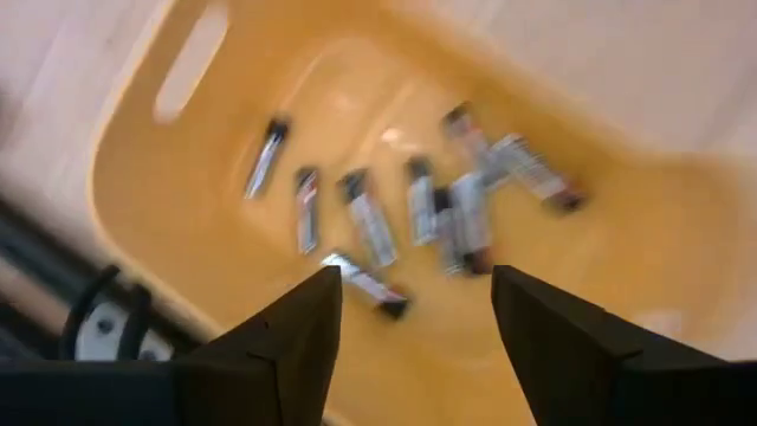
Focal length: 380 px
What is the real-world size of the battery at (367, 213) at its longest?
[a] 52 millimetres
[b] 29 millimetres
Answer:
[a] 52 millimetres
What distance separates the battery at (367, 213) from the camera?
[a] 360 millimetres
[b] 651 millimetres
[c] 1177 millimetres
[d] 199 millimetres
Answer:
[d] 199 millimetres
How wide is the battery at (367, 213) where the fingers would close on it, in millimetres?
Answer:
16 millimetres
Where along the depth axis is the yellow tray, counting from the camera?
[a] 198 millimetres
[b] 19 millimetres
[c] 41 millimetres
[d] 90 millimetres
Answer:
[a] 198 millimetres
